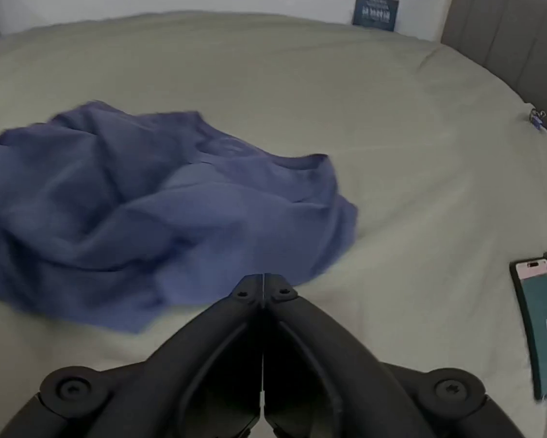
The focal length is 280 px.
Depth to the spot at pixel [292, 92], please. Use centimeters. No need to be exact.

40

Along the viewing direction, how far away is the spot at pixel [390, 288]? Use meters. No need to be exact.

0.23

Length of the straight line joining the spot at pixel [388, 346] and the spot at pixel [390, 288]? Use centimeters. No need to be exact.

5

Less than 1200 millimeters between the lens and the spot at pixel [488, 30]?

Yes

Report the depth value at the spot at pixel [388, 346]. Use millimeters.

196

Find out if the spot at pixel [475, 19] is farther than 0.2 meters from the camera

Yes

